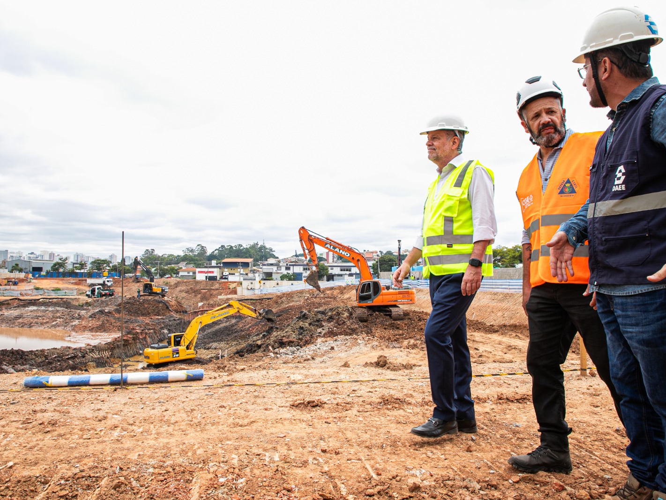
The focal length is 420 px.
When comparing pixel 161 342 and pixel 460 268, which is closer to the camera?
pixel 460 268

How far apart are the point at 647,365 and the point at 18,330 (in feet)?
111

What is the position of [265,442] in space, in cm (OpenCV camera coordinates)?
(-44, 125, 273)

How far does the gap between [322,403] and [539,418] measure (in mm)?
1902

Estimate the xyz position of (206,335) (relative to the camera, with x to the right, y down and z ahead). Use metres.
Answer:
(-6.60, 4.48, 21.86)

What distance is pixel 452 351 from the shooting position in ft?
9.77

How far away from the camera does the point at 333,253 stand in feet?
52.9

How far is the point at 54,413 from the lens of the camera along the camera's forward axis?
369 cm

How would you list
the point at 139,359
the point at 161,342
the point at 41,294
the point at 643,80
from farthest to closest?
the point at 41,294, the point at 161,342, the point at 139,359, the point at 643,80

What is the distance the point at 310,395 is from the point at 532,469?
2.34 m

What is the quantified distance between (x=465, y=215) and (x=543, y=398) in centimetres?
128

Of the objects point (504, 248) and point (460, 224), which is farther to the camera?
point (504, 248)

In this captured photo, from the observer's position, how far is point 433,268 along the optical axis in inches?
118

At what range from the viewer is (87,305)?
36.4m

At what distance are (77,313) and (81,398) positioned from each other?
31298 millimetres

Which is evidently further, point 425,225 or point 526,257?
point 425,225

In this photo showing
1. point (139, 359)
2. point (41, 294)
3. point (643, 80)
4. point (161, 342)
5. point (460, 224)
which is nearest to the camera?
point (643, 80)

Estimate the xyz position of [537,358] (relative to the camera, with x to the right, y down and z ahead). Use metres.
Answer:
(1.16, 0.61, 2.38)

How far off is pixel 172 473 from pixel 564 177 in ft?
8.94

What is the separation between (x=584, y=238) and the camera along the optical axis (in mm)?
2064

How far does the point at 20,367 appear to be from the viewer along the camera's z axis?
12111 mm

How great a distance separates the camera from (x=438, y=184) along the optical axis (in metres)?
3.26

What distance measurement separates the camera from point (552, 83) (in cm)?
246
